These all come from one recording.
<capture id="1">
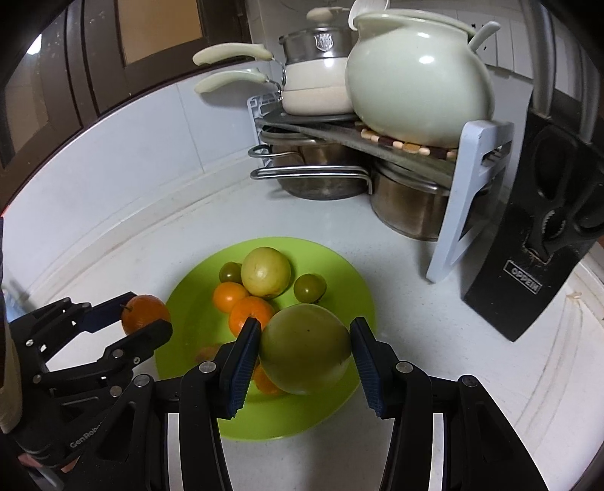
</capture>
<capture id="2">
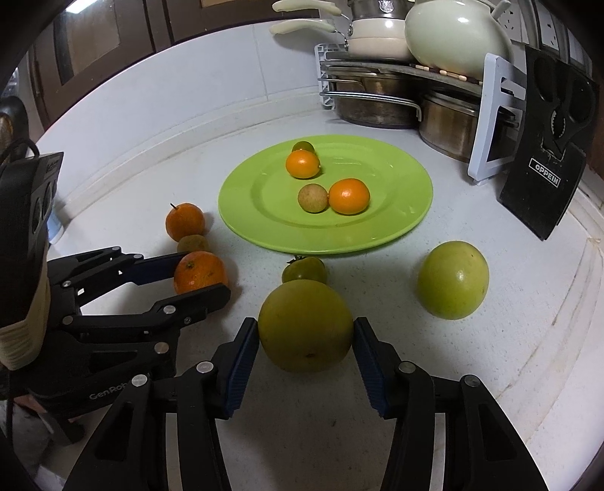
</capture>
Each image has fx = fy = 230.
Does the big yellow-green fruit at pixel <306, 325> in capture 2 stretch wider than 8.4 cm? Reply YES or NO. NO
